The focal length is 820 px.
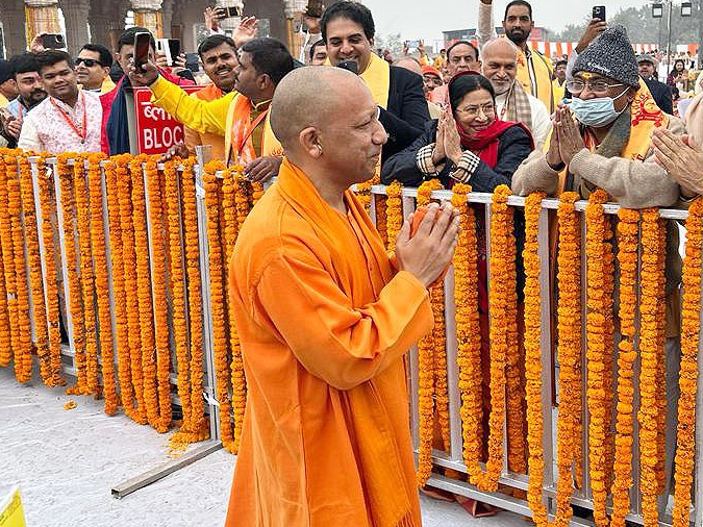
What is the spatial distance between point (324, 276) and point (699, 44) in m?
18.2

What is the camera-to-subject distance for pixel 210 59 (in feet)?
17.2

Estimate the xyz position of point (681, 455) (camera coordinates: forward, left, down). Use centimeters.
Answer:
(290, -118, 69)

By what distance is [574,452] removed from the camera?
322 centimetres

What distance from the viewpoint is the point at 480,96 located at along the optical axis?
3655mm

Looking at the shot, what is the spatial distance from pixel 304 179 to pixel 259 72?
210 centimetres

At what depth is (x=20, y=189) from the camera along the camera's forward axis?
520cm

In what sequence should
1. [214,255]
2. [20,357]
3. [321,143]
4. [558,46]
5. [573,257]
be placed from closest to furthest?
1. [321,143]
2. [573,257]
3. [214,255]
4. [20,357]
5. [558,46]

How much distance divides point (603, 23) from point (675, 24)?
63.3 meters

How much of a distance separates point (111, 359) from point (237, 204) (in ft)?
5.07

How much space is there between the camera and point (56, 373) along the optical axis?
5.36 meters

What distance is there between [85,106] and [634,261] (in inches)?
160

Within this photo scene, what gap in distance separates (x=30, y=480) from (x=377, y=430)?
270 centimetres

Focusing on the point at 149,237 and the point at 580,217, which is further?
the point at 149,237

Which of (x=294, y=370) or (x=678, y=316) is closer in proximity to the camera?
(x=294, y=370)

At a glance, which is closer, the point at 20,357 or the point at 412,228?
the point at 412,228

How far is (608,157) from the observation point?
9.84 feet

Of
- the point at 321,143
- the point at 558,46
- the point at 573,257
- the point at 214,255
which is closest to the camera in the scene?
the point at 321,143

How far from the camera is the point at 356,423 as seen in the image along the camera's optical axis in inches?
87.3

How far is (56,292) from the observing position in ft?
17.2

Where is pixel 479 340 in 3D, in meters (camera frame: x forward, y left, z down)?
(3.50, -0.55, 0.33)

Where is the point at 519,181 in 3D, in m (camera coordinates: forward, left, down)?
(3.18, -0.66, -0.32)

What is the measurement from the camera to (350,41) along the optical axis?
14.4 feet
